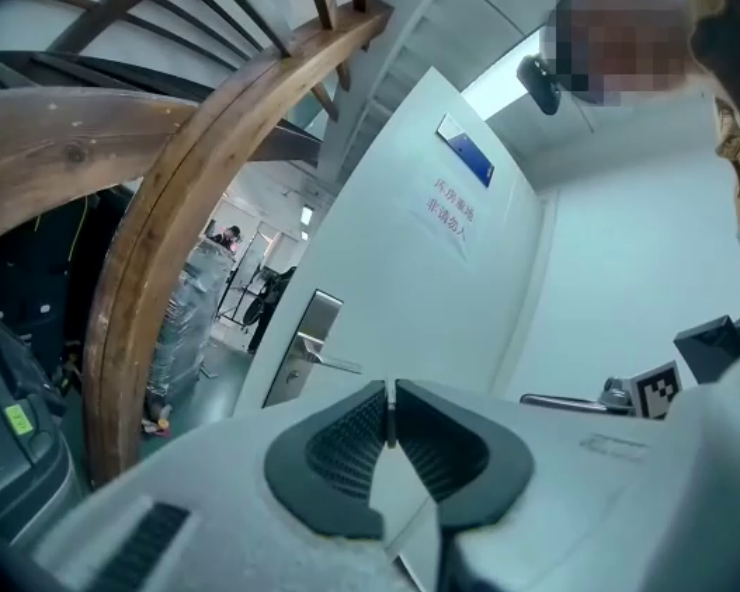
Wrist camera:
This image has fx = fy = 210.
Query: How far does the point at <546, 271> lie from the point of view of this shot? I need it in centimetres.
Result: about 74.6 cm
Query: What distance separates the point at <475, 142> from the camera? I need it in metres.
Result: about 0.588 m
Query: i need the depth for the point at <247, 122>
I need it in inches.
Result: about 15.4 in
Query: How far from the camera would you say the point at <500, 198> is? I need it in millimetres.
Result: about 669 mm
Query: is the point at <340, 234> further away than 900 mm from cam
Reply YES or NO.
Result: NO
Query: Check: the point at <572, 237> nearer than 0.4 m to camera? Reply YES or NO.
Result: NO
